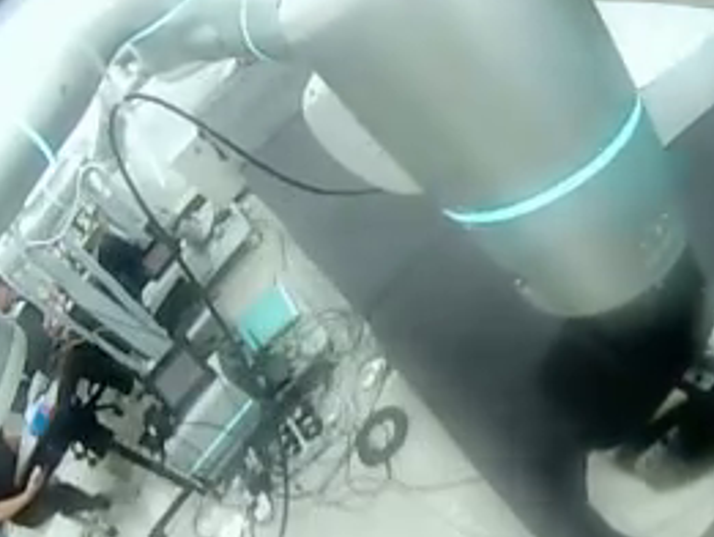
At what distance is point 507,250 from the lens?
9.04 inches

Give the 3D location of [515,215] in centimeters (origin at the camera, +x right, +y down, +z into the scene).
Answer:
(5.7, -2.1, 20.9)

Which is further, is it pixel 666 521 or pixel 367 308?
pixel 367 308

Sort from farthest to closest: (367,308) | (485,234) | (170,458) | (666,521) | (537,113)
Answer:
(170,458), (367,308), (666,521), (485,234), (537,113)

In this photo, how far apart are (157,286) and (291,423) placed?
5.604 feet

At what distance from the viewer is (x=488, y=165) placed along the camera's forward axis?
0.20m

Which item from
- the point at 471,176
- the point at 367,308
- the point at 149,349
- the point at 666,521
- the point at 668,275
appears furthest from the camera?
the point at 149,349

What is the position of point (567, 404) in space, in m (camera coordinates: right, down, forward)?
(0.202, 0.129, 0.519)

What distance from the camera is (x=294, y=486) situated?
1.91 m

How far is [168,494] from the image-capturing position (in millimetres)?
2481

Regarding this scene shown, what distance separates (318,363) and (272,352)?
0.30m

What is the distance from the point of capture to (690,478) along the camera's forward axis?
32.9cm

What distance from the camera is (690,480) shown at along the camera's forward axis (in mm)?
327

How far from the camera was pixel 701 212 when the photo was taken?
1.858 feet

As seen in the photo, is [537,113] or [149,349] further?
[149,349]

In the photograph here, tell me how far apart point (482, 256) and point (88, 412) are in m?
2.17

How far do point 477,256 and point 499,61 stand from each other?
1.987 ft

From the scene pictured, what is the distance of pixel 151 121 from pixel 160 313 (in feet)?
7.52

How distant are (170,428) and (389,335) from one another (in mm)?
1589

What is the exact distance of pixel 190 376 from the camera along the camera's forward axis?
2.09 meters

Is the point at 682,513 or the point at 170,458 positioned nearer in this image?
the point at 682,513

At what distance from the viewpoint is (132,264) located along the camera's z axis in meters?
3.58

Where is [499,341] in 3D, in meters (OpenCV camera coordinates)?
(0.160, 0.082, 0.636)
